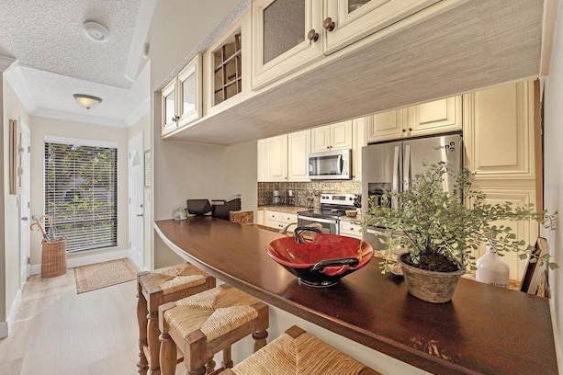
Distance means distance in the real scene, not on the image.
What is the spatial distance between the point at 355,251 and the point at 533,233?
1790mm

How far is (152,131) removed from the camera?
7.12 feet

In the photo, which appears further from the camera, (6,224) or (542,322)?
(6,224)

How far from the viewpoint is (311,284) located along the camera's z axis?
2.53 feet

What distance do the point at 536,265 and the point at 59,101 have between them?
16.0 feet

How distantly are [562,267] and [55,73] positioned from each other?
152 inches

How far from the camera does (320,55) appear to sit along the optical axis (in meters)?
0.79

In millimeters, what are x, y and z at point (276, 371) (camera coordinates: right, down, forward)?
(-14, 583, 791)

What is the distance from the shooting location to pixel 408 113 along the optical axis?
2364 millimetres

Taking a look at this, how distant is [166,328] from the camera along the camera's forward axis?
3.63 ft

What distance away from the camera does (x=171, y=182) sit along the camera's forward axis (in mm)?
2239

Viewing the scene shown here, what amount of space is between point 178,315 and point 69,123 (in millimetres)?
4372

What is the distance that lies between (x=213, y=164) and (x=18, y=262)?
259 cm

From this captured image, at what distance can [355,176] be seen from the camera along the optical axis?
10.5 ft

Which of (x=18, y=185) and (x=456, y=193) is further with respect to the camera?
(x=18, y=185)

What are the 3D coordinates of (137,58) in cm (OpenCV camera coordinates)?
(-147, -132, 256)

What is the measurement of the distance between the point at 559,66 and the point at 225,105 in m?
1.21

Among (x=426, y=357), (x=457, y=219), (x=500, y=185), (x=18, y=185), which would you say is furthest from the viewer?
(x=18, y=185)

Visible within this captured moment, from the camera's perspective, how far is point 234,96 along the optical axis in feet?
4.11

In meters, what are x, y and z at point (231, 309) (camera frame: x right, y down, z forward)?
(-0.22, 0.53, 1.10)

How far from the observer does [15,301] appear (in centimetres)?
263

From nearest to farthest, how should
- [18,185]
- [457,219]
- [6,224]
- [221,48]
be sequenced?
1. [457,219]
2. [221,48]
3. [6,224]
4. [18,185]

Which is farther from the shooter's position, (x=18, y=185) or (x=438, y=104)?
(x=18, y=185)
